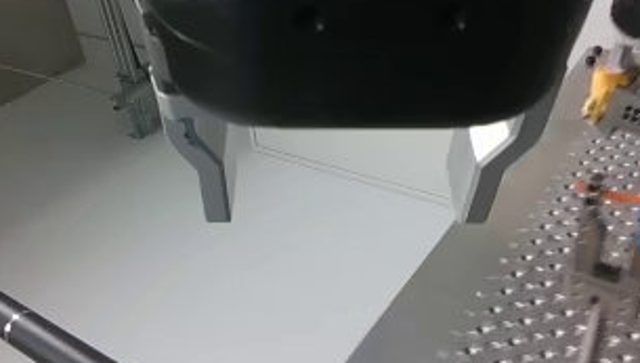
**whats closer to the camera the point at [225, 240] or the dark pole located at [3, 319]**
the dark pole located at [3, 319]

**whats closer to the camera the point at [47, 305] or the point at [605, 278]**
the point at [605, 278]

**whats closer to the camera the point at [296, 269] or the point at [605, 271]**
the point at [605, 271]

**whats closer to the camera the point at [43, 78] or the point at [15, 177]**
the point at [15, 177]

